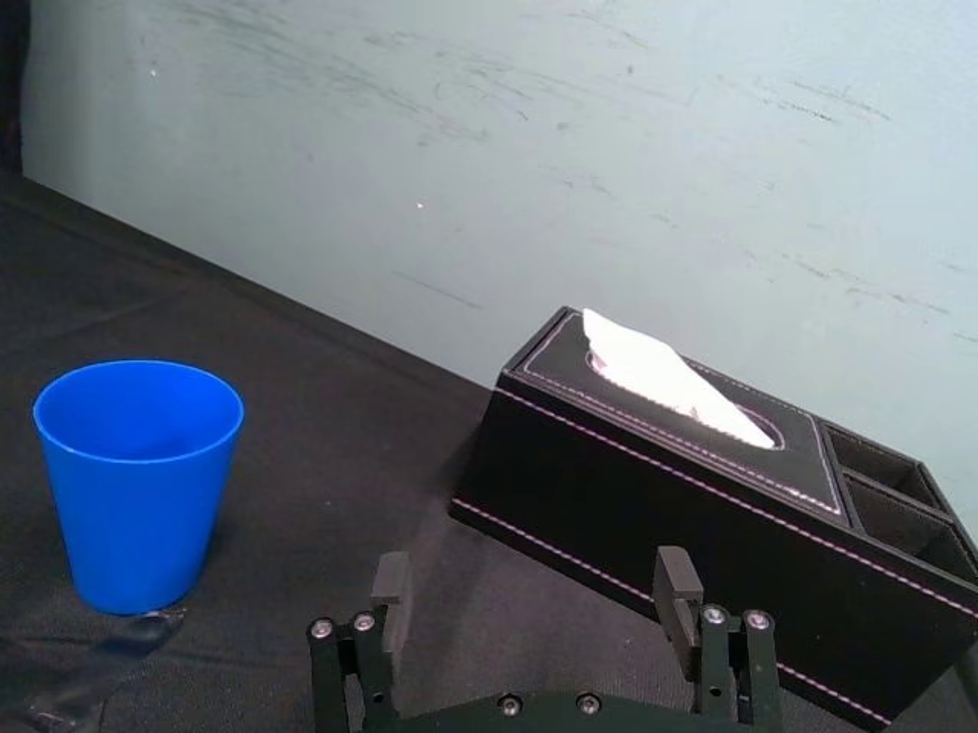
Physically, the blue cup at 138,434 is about 94 mm in length.
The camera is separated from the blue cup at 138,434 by 240 mm.
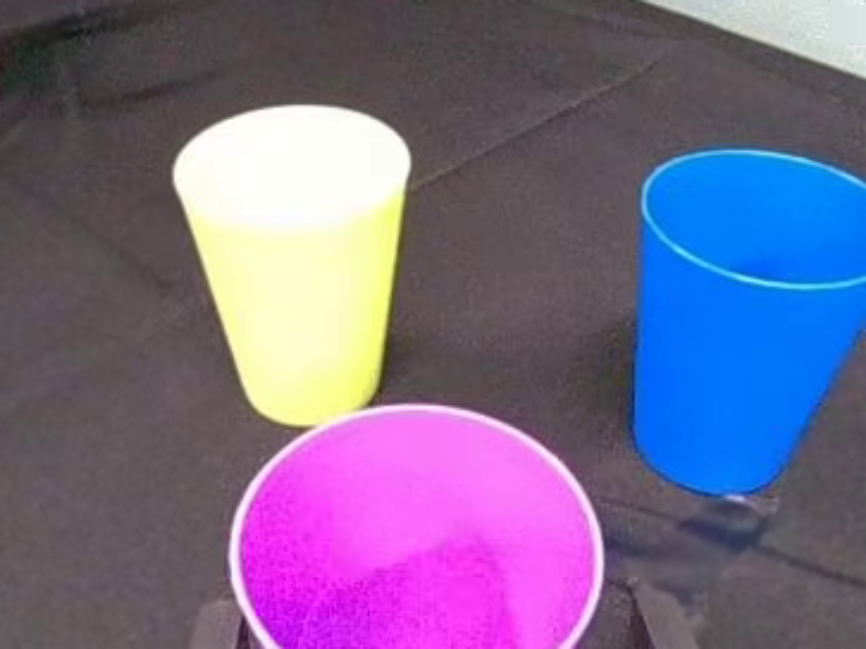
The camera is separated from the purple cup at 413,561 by 209 mm.
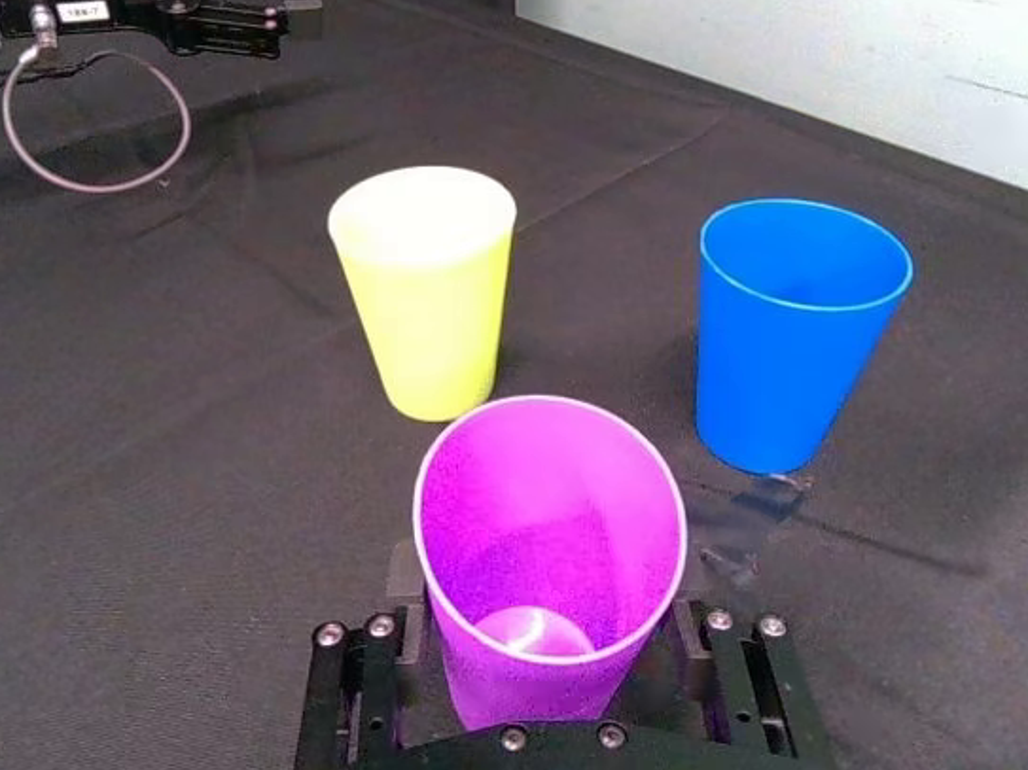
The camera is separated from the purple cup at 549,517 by 189 mm.
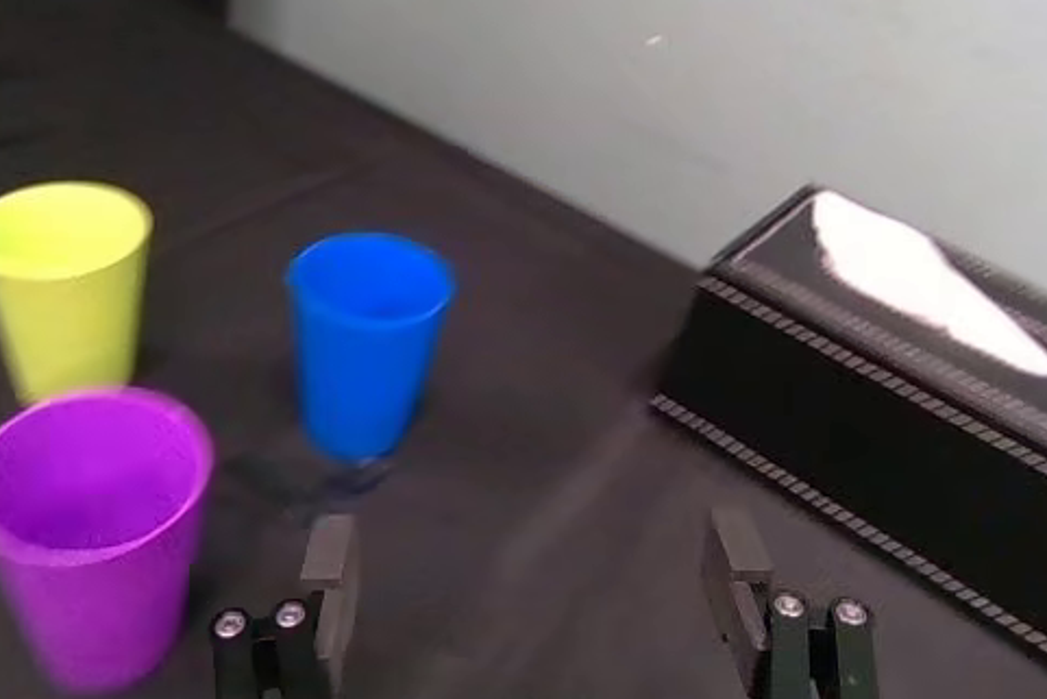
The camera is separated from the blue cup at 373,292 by 383 mm.
